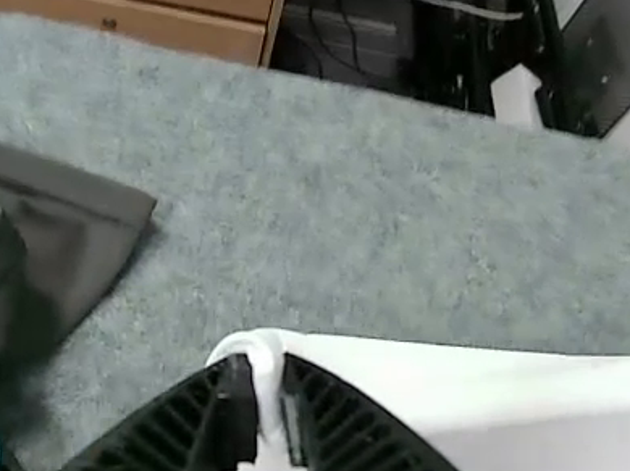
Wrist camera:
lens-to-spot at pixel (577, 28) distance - 43.6 inches
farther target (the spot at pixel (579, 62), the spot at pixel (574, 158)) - The spot at pixel (579, 62)
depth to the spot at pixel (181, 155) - 14.7 inches
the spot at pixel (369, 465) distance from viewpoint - 3.9 inches
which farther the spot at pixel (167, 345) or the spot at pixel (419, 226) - The spot at pixel (419, 226)
